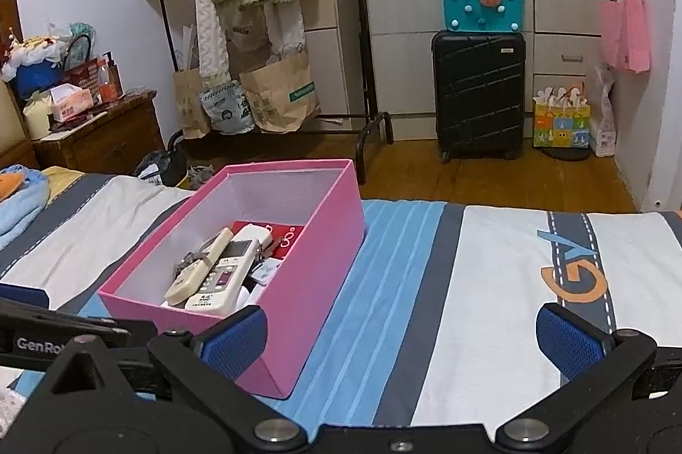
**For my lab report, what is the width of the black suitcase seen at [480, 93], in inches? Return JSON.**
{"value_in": 13.9}

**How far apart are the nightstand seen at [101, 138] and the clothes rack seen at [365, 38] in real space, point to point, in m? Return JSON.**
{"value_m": 1.142}

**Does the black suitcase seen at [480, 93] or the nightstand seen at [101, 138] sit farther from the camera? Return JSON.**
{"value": "black suitcase"}

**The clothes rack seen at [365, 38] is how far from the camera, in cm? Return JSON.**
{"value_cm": 170.6}

